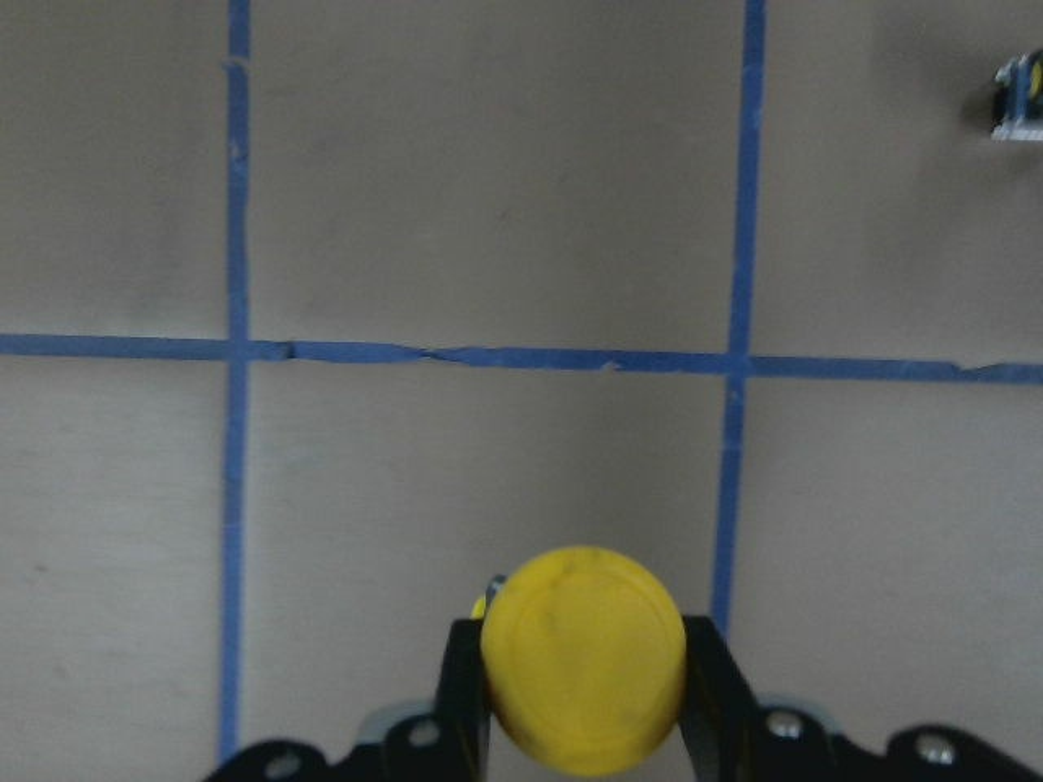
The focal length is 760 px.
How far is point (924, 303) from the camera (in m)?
0.357
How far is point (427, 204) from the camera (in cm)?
35.4
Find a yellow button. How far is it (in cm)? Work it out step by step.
Pixel: (584, 631)
Opposite edges: (484, 661), (683, 661)
Apparent span = 683 - 484 = 199 px
Physical span ≈ 3.7 cm
Depth = focal length * physical span / apparent span = 760 * 3.7 / 199 = 14.1 cm
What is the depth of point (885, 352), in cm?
36.0
